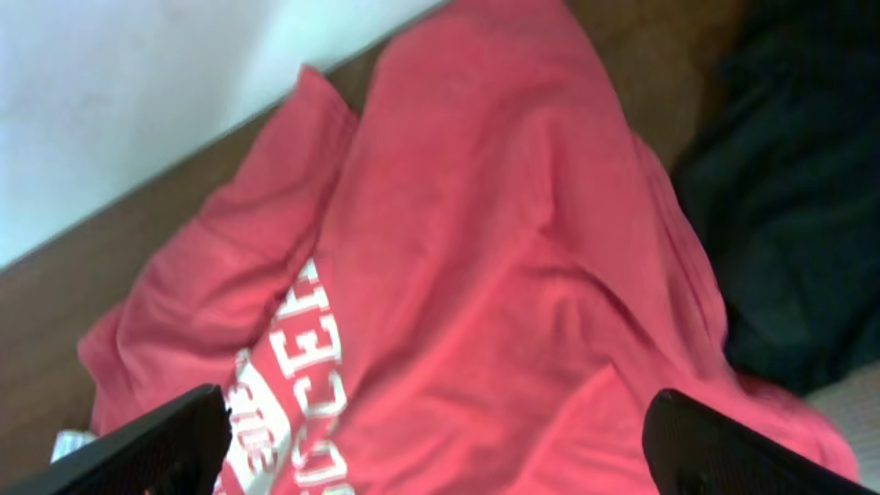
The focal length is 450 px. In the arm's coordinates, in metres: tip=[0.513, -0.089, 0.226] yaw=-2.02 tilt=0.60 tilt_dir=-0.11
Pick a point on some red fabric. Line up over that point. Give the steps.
Red fabric: at (502, 307)
Spot straight below the gripper: (507, 337)
Offset right in the image: about -0.002 m
Offset up in the image: about 0.021 m
Image right, in the arm's axes = (cos(yaw), sin(yaw)) = (cos(-2.02), sin(-2.02)) = (-0.434, -0.901)
Image up, in the arm's axes = (-sin(yaw), cos(yaw)) = (0.901, -0.434)
Move = offset right * image right + offset up * image up = -0.002 * (-0.434, -0.901) + 0.021 * (0.901, -0.434) = (0.020, -0.007) m
New position = tip + move = (0.513, -0.089) + (0.020, -0.007) = (0.533, -0.096) m
Distance to move = sqrt(0.020^2 + (-0.007)^2) = 0.021 m
Lined up before the move (within 0.02 m)? 0.021 >= 0.02, so no
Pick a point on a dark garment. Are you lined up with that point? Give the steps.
Dark garment: at (777, 172)
Spot straight below the gripper: (507, 337)
Offset right in the image: about 0.174 m
Offset up in the image: about 0.107 m
Image right, in the arm's axes = (cos(yaw), sin(yaw)) = (cos(-2.02), sin(-2.02)) = (-0.434, -0.901)
Image up, in the arm's axes = (-sin(yaw), cos(yaw)) = (0.901, -0.434)
Move = offset right * image right + offset up * image up = 0.174 * (-0.434, -0.901) + 0.107 * (0.901, -0.434) = (0.021, -0.203) m
New position = tip + move = (0.513, -0.089) + (0.021, -0.203) = (0.534, -0.292) m
Distance to move = sqrt(0.021^2 + (-0.203)^2) = 0.204 m
Lined up (within 0.02 m)? 0.204 >= 0.02, so no
